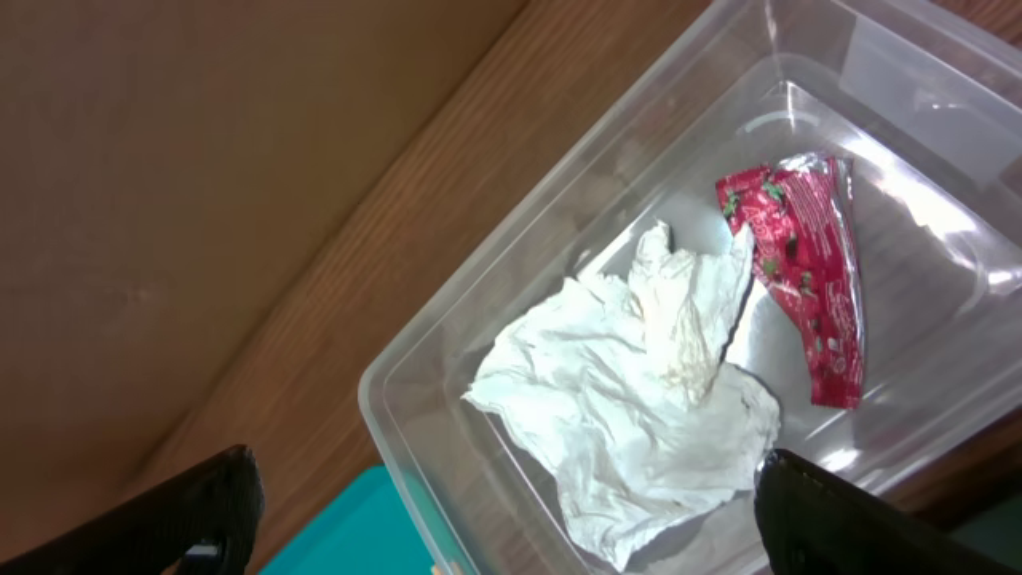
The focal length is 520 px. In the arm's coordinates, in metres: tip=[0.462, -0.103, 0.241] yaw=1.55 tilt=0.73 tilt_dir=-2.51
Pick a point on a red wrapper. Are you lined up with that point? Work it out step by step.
Red wrapper: at (789, 198)
Where the gripper would land, going straight down: (694, 395)
Offset right in the image ~ 0.052 m
Offset up in the image ~ 0.106 m
Image right, in the arm's axes = (cos(yaw), sin(yaw)) = (cos(1.55), sin(1.55)) = (0.021, 1.000)
Image up, in the arm's axes = (-sin(yaw), cos(yaw)) = (-1.000, 0.021)
Move = offset right * image right + offset up * image up = 0.052 * (0.021, 1.000) + 0.106 * (-1.000, 0.021) = (-0.105, 0.054) m
Goal = tip + move = (0.462, -0.103) + (-0.105, 0.054) = (0.357, -0.049) m
Distance to move = sqrt((-0.105)**2 + 0.054**2) = 0.118 m
Lined up (within 0.02 m)? 0.118 >= 0.02, so no
